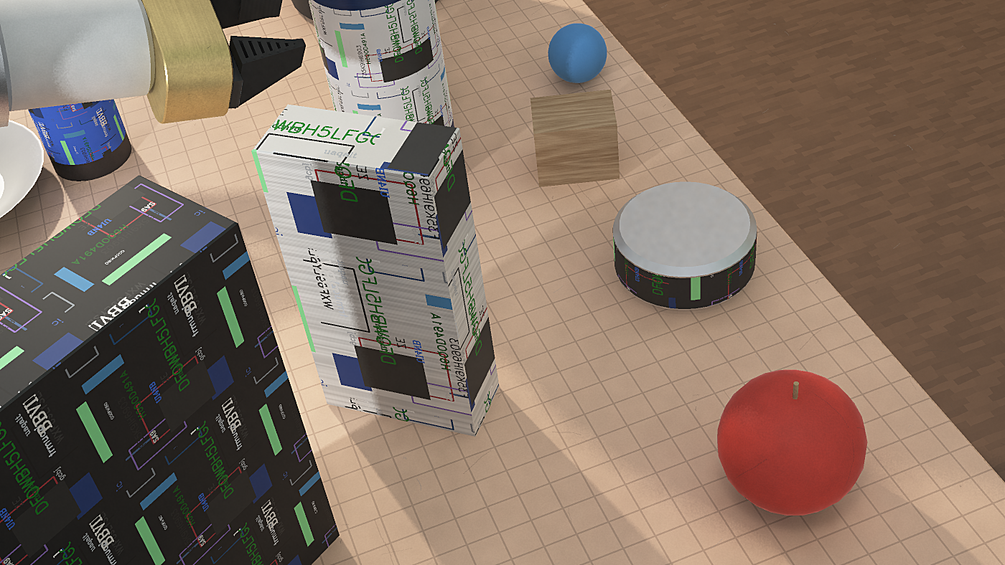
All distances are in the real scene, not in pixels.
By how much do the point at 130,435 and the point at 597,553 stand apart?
0.245 meters

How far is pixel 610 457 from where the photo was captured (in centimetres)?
66.9

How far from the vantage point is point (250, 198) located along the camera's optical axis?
0.862m

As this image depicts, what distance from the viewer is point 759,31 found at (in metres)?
2.125

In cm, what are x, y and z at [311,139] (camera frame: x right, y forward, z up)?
(-9.0, 59.2, 6.7)

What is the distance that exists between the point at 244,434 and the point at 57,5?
9.59 inches

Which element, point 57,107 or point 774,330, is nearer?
point 774,330

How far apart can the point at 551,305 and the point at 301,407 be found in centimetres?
16.0

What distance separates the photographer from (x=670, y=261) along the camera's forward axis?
0.723 metres

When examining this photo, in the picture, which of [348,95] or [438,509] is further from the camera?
[348,95]

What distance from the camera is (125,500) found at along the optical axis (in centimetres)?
50.9

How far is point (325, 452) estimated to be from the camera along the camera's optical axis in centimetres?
69.1

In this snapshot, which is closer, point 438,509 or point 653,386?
point 438,509

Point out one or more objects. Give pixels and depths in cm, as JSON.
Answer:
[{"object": "can", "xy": [685, 245], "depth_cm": 73.1}, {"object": "ball", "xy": [577, 53], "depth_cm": 89.1}]

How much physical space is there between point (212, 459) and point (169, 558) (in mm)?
47

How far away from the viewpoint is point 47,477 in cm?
47.0

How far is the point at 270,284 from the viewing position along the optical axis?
796mm

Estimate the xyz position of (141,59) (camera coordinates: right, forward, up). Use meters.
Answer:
(-0.185, 0.642, 0.114)
